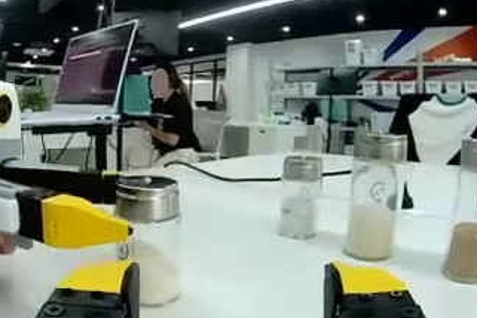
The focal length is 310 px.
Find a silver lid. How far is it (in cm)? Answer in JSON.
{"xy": [147, 199], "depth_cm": 18.6}
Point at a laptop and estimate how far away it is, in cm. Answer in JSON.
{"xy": [97, 57], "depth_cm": 78.2}
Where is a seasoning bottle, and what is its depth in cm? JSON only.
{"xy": [378, 153], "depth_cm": 26.0}
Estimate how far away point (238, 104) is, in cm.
583.4
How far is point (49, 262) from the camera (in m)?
0.23
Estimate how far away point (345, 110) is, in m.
3.88
